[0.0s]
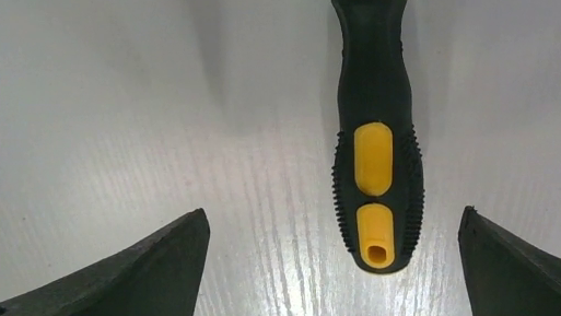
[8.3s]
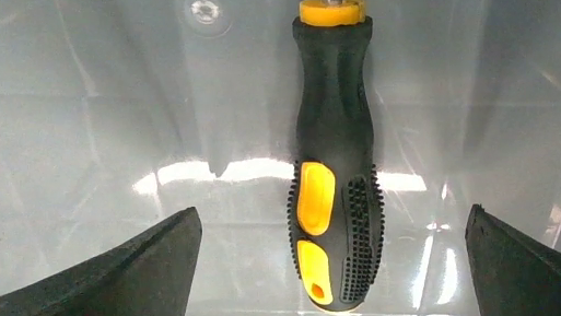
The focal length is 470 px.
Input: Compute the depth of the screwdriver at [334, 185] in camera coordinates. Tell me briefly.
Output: Approximately 132 mm.
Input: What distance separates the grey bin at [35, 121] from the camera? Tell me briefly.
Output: Maybe 149 mm.
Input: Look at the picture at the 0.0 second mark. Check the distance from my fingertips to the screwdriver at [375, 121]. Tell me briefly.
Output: 34 mm away.
